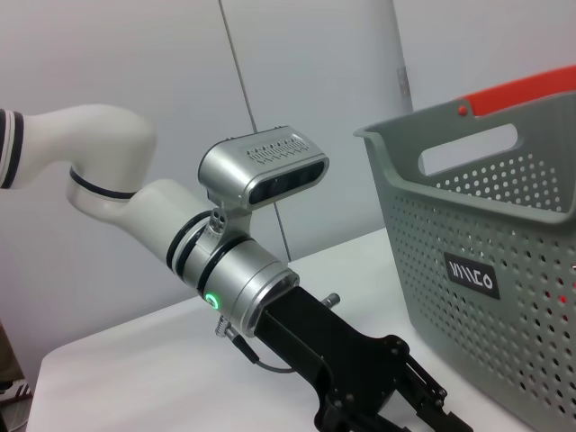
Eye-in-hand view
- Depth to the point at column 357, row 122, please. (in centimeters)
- 82.8 cm.
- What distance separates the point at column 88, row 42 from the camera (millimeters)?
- 698 mm.
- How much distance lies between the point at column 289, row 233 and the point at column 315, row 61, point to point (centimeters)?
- 25.6 cm.
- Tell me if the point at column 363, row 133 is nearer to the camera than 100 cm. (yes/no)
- Yes.
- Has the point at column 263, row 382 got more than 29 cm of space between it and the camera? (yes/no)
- Yes.
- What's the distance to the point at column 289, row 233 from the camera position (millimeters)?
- 829 mm.
